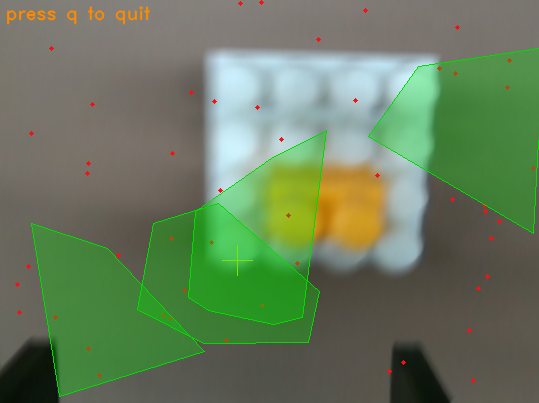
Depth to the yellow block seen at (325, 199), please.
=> 11.8 in.
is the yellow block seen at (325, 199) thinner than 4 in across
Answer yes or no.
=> Yes.
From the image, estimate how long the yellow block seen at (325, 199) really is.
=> 2.6 in.
